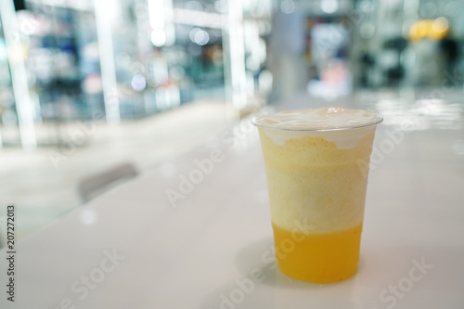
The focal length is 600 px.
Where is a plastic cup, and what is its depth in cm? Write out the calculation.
Pixel: (316, 187)
Edges: (316, 282), (318, 109)
Span in pixels = sqrt((318 - 316)^2 + (282 - 109)^2) = 173 px
Real span: about 12.3 cm
Distance from the camera = focal length * real span / span in pixels = 600 * 12.3 / 173 = 42.7 cm
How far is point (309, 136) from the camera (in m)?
0.409
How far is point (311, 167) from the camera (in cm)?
41.7
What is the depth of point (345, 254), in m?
0.431
